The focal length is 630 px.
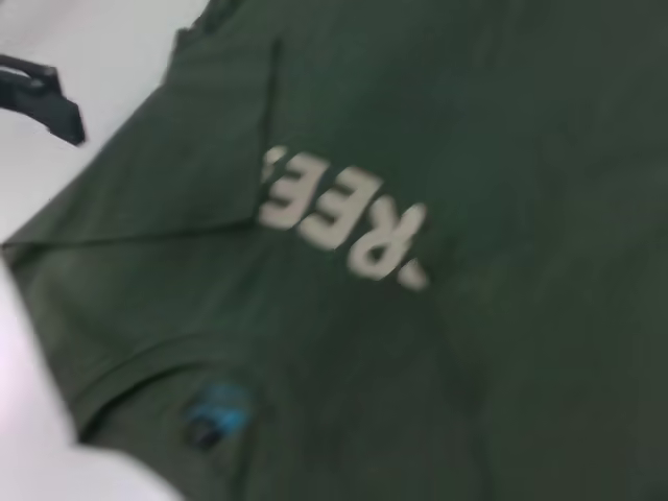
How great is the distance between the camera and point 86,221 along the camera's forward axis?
1.619ft

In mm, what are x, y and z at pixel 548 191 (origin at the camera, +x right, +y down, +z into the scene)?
(116, -34, 354)

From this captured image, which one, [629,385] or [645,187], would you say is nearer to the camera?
[629,385]

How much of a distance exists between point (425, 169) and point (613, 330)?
14.9cm

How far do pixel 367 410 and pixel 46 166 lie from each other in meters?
0.39

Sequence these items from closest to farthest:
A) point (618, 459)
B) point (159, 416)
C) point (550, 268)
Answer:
point (618, 459), point (550, 268), point (159, 416)

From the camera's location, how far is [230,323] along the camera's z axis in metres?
0.40

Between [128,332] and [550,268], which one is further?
[128,332]

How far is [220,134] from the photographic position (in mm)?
487

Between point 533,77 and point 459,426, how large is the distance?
224 millimetres

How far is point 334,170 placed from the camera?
0.42 meters

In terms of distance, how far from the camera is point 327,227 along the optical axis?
402 mm

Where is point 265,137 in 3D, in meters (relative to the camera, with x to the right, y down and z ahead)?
(-0.055, -0.085, 0.465)

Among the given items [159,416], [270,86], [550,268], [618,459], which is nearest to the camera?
[618,459]

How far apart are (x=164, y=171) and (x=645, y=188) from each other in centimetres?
33.5

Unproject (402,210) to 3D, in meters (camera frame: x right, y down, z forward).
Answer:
(0.038, -0.026, 0.386)

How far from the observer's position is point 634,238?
322mm

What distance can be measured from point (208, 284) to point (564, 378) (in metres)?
0.23

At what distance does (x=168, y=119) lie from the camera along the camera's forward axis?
0.52 m

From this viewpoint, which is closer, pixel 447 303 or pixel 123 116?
pixel 447 303

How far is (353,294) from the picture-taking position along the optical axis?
0.37 meters

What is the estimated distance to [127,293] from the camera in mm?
441

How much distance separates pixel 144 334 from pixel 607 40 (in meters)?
0.35
